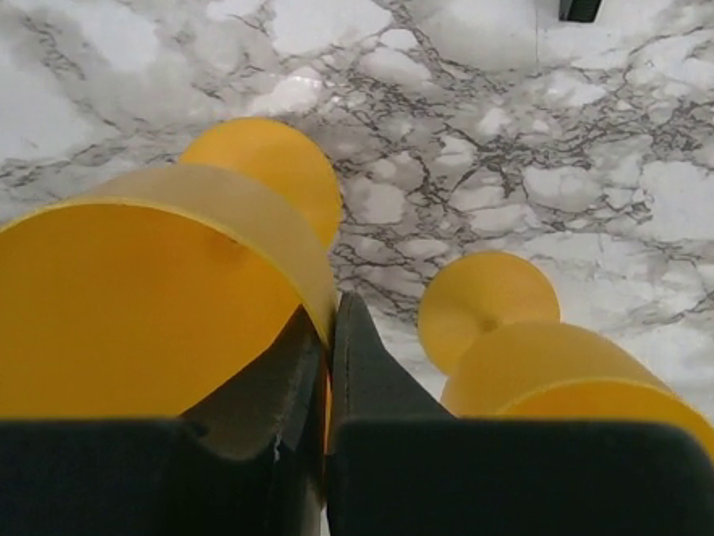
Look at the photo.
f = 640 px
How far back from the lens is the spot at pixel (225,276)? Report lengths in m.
0.182 m
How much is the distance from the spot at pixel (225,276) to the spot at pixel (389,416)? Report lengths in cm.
11.2 cm
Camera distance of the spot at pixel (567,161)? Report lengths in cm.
31.5 cm
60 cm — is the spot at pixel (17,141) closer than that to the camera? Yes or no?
yes
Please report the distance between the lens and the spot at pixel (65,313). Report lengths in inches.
6.1 in
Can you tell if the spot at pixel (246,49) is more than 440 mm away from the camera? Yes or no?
no
